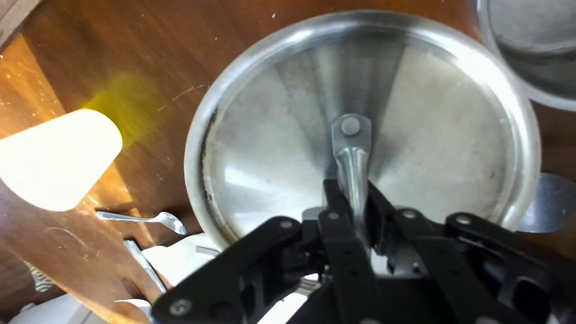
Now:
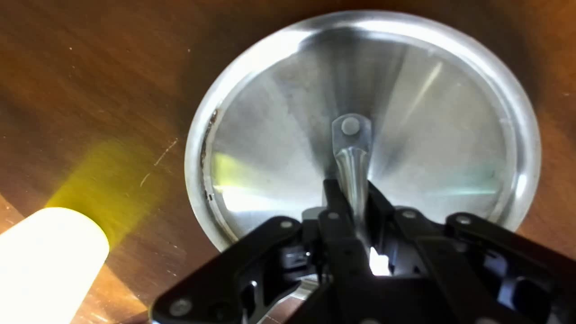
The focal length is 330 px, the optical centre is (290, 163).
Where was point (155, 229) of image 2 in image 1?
[158, 143]
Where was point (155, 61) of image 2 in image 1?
[193, 38]
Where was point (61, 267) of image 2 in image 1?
[95, 149]
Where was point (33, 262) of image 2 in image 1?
[80, 140]
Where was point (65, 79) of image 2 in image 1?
[132, 32]
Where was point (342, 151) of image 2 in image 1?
moved
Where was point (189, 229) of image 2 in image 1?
[181, 148]
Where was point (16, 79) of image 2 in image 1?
[98, 22]
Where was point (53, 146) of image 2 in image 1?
[106, 70]
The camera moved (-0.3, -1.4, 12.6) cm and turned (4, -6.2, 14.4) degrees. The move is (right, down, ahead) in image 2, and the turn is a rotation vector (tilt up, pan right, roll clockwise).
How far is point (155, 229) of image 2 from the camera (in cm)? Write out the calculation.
Same point in image 1: (158, 143)
Lens distortion: small
Without the rotation = (158, 143) rotated by (-4, 6.2, -14.4) degrees = (199, 194)
Parallax in x = 199 − 155 = 44 px
Pixels from centre = 199 − 290 = -91 px
Depth = (focal length × move right − pixels from centre × move ahead) / parallax = (330 × (-0.3) − (-91) × 12.6) / 44 = (-99 − (-1146.6)) / 44 = 1047.6 / 44 = 23.8 cm
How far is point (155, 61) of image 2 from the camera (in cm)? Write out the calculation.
Same point in image 1: (193, 38)
Lens distortion: small
Without the rotation = (193, 38) rotated by (-4, 6.2, -14.4) degrees = (208, 89)
Parallax in x = 208 − 155 = 53 px
Pixels from centre = 208 − 290 = -82 px
Depth = (focal length × move right − pixels from centre × move ahead) / parallax = (330 × (-0.3) − (-82) × 12.6) / 53 = (-99 − (-1033.2)) / 53 = 934.2 / 53 = 17.6 cm
